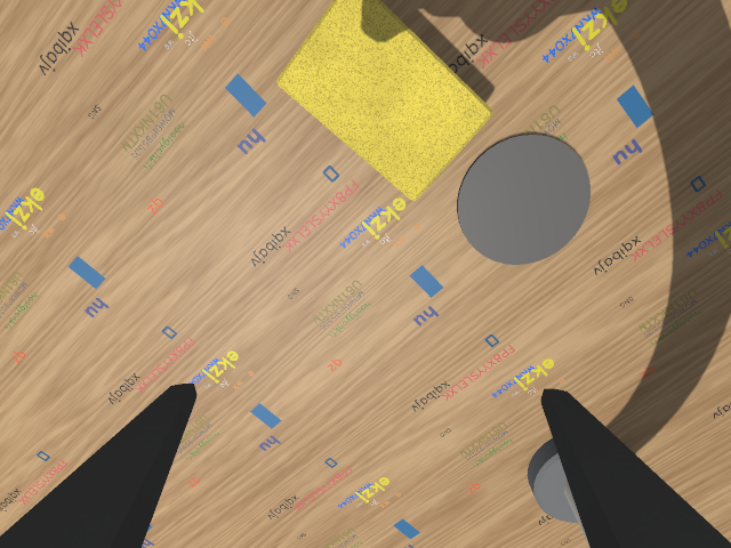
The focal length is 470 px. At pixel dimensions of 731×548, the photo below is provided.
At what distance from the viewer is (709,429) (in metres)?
0.401

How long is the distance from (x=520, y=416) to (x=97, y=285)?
356mm

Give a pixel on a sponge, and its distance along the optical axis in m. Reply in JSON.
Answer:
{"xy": [384, 94], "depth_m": 0.269}

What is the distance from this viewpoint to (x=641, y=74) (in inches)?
11.78

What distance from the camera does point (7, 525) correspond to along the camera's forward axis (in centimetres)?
44.5

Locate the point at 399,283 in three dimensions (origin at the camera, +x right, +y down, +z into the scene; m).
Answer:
(0.026, 0.007, 0.353)

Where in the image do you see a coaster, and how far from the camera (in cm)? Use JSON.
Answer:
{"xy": [523, 199], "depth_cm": 32.5}

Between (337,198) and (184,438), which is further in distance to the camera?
(184,438)

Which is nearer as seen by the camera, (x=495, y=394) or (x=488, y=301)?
(x=488, y=301)

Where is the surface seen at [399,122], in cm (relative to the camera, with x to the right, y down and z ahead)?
(2.0, -8.9, 27.5)

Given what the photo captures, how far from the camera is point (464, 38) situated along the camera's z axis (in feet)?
0.958

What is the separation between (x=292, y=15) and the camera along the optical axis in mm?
288

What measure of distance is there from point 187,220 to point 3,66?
14.5 cm

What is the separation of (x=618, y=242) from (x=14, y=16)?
428 millimetres

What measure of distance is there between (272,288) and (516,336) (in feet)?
0.640

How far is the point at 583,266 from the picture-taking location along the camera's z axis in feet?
1.139

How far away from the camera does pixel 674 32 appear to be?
0.290 metres

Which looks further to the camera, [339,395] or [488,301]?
[339,395]

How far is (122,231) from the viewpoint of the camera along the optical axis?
338mm
